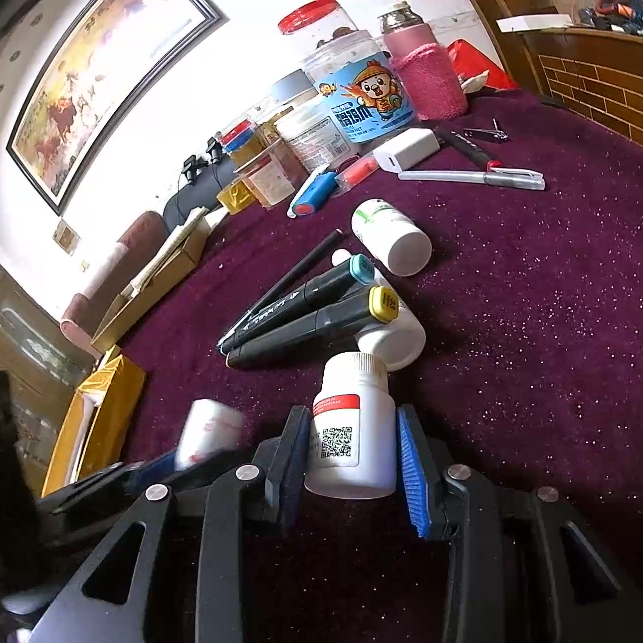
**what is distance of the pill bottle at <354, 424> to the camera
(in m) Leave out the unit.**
0.106

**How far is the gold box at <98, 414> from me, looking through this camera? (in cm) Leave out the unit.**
23.7

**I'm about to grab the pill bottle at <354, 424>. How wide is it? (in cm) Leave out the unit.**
3.1

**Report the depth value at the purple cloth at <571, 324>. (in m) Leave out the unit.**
0.112

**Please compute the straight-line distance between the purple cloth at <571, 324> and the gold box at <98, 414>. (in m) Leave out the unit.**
0.397

